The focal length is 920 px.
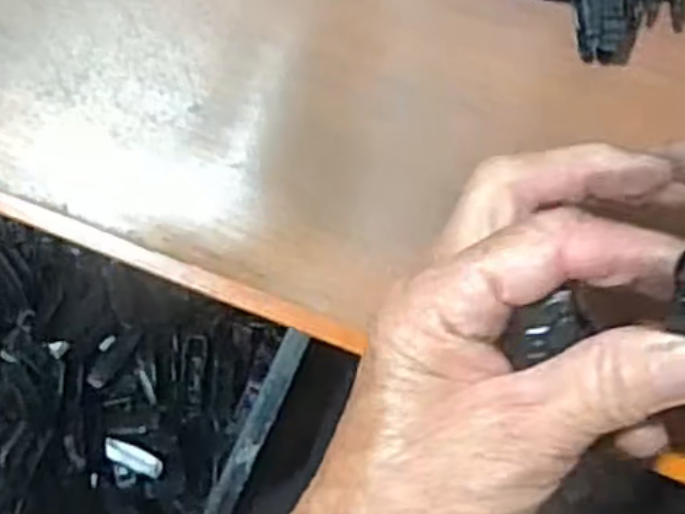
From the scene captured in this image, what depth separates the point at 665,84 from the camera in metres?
0.318

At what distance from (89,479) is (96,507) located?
0.024 m

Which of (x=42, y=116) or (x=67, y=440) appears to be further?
(x=67, y=440)

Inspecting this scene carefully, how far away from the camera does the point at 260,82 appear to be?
1.077ft

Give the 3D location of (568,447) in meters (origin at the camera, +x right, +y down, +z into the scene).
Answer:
(0.052, 0.043, 0.212)

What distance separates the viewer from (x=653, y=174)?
24.4cm

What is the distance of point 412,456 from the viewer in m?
0.217

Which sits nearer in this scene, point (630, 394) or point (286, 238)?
point (630, 394)

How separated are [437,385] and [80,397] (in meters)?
0.552

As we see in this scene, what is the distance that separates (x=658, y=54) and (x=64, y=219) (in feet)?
0.718

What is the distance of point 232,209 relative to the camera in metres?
0.329

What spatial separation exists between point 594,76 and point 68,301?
1.697 feet

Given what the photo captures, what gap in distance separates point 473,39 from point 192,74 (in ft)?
0.335

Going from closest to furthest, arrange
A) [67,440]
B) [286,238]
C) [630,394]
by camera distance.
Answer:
[630,394], [286,238], [67,440]

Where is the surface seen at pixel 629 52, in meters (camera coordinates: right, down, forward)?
(0.102, -0.073, 0.318)

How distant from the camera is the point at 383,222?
31.9 cm

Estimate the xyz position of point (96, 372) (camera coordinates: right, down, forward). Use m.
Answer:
(-0.187, 0.086, 0.726)

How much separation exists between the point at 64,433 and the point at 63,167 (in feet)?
1.425

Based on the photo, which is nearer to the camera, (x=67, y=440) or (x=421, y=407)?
(x=421, y=407)

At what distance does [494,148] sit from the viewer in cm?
32.0

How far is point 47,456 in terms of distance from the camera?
2.356 ft

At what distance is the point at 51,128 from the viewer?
33.2 cm

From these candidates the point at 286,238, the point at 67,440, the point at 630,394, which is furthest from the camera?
the point at 67,440
